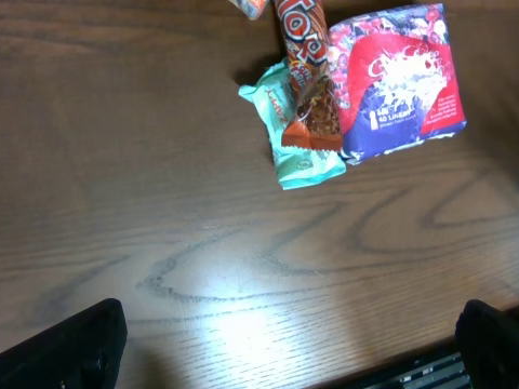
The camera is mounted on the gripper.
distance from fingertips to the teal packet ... 23 cm
